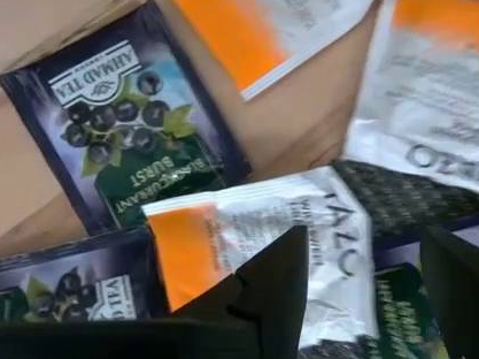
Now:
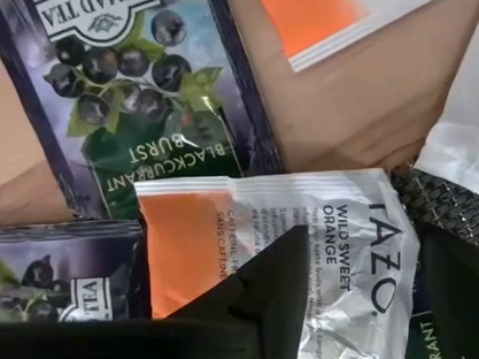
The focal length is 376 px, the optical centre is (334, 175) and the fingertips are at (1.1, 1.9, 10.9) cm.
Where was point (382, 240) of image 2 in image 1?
[340, 221]
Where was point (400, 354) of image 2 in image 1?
[369, 305]
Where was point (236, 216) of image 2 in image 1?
[221, 221]
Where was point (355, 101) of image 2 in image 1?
[292, 117]
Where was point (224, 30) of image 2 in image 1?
[189, 78]
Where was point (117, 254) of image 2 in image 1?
[132, 255]
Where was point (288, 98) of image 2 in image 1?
[244, 121]
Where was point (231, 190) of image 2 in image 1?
[215, 201]
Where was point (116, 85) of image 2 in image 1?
[116, 130]
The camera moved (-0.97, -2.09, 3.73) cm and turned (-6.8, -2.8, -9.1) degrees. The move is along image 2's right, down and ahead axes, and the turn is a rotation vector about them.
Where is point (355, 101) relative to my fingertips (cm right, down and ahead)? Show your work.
In image 1: (292, 117)
Lens distortion: small
With the camera's turn undone = (292, 117) rotated by (6.8, 2.8, 9.1) degrees = (323, 66)
Parallax in y = 66 - 101 = -35 px
Pixels from centre = 66 - 175 = -109 px
Depth = (focal length * move down - pixels from centre * move ahead) / parallax = (376 * (-2.09) - (-109) * 3.73) / (-35) = (-785.84 - (-406.57)) / (-35) = -379.27 / (-35) = 10.8 cm
Right of the camera = (x - centre x) * depth / focal length = (355 - 334) * 10.8 / 376 = 0.6 cm
Down from the camera = (y - centre y) * depth / focal length = (101 - 175) * 10.8 / 376 = -2.1 cm
From the fingertips = (right, down, depth) - fingertips = (0.6, -2.1, 10.8) - (1.1, 1.9, 10.9) = (-0.5, -4.0, -0.1) cm
Between the fingers? no
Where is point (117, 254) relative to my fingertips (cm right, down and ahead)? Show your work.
In image 1: (132, 255)
Lens distortion: small
With the camera's turn undone = (132, 255) rotated by (6.8, 2.8, 9.1) degrees = (151, 178)
Parallax in y = 178 - 254 = -76 px
Pixels from centre = 178 - 175 = 3 px
Depth = (focal length * move down - pixels from centre * move ahead) / parallax = (376 * (-2.09) - 3 * 3.73) / (-76) = (-785.84 - 11.19) / (-76) = -797.03 / (-76) = 10.5 cm
Right of the camera = (x - centre x) * depth / focal length = (117 - 334) * 10.5 / 376 = -6.1 cm
Down from the camera = (y - centre y) * depth / focal length = (254 - 175) * 10.5 / 376 = 2.2 cm
From the fingertips = (right, down, depth) - fingertips = (-6.1, 2.2, 10.5) - (1.1, 1.9, 10.9) = (-7.2, 0.3, -0.4) cm
Between the fingers? no
